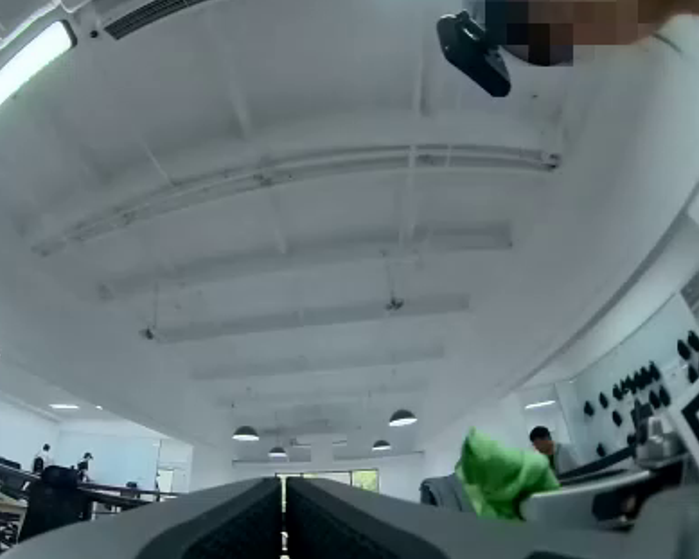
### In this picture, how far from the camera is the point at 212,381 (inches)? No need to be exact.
I'd estimate 197 in.

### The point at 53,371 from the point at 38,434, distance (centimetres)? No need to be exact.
Just about 401 cm.

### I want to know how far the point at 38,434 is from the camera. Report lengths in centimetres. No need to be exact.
284 cm.

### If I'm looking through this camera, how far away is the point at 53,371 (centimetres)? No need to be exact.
Roughly 196 cm.

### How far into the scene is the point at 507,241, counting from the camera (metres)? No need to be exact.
I'd say 3.45 m.

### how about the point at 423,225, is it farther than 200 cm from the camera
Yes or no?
Yes

